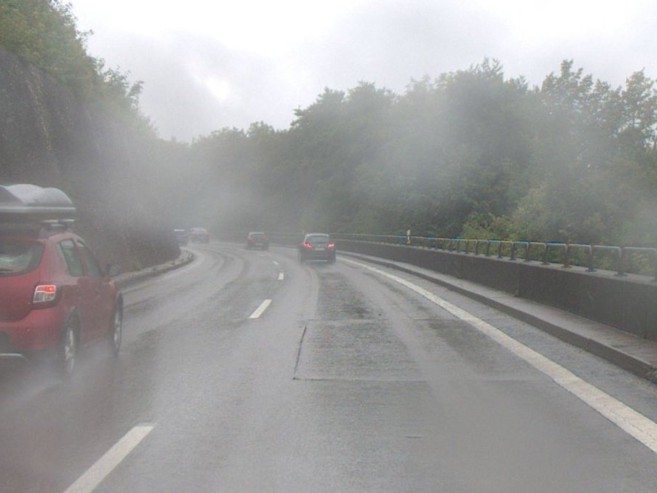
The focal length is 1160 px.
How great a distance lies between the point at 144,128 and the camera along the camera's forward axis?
208ft

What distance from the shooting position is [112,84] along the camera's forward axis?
61037mm

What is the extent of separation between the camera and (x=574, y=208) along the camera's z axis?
4442 centimetres

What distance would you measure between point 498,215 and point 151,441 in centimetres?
6395

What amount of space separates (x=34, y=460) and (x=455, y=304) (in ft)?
50.6

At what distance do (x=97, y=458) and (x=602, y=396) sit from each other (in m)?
5.07

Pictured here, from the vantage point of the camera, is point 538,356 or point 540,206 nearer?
point 538,356

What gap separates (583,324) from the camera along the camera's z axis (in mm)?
17140

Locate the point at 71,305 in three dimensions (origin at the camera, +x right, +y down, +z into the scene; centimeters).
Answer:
(-260, 57, 1185)

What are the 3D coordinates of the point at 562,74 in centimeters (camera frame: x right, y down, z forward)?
(900, -629, 4454)

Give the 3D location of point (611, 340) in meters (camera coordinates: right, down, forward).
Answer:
(3.56, 1.12, 14.64)

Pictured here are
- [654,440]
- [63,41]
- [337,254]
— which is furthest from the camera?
[337,254]

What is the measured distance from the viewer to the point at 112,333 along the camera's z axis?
43.8 feet

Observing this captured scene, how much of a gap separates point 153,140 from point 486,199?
19932 mm

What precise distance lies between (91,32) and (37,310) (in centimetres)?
3677

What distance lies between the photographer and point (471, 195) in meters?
69.7

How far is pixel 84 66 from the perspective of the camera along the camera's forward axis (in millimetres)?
42688

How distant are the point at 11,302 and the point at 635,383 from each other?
6.23 metres

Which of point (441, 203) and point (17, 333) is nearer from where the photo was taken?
point (17, 333)

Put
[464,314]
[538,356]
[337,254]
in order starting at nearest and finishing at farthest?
[538,356] < [464,314] < [337,254]

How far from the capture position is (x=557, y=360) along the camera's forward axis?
13800mm

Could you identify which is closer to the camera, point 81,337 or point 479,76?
point 81,337

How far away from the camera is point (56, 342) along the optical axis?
10747mm
